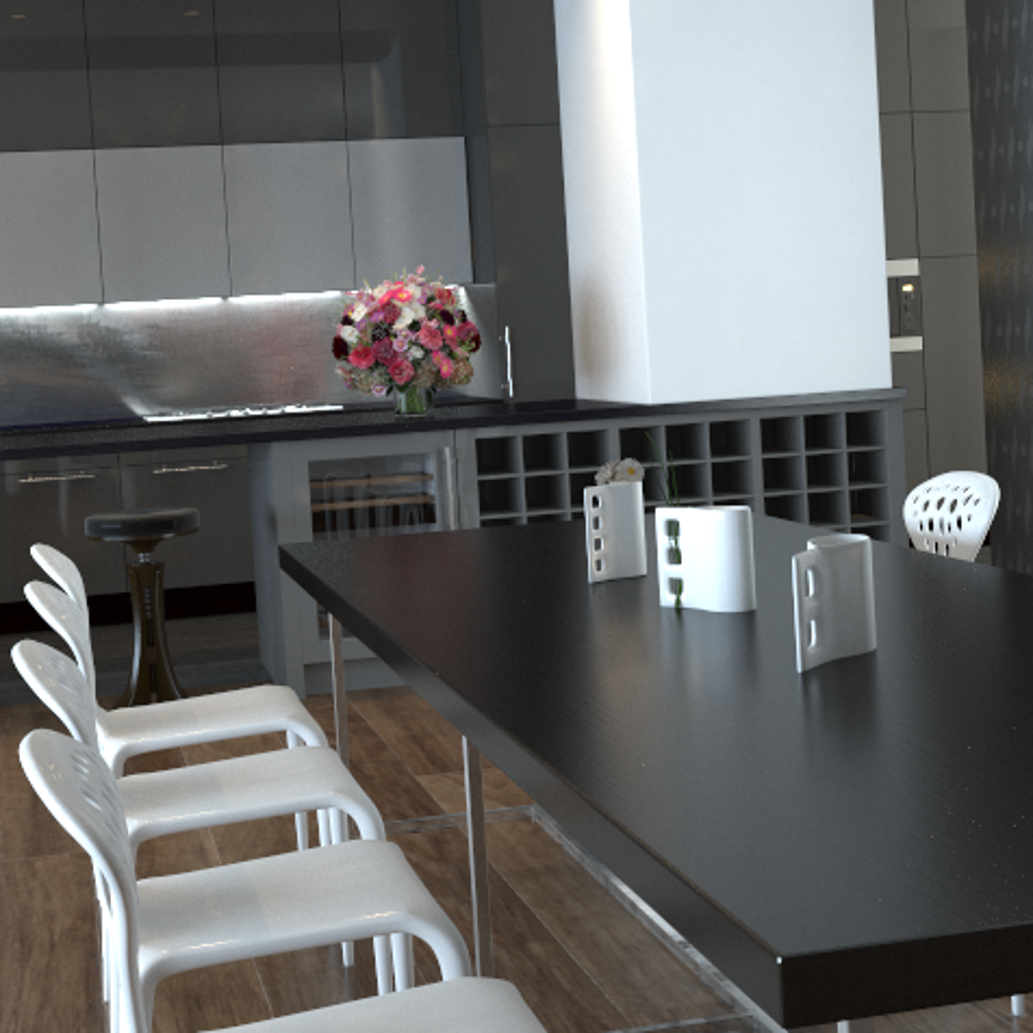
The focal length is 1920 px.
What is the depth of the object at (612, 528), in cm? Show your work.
Edge pixels: (612, 462), (617, 579)
Actual span ~ 23.2 cm
Span in the image = sqrt((617 - 612)**2 + (579 - 462)**2) = 117 px
Distance = focal length * actual span / span in the image = 1920 * 23.2 / 117 = 380.7 cm
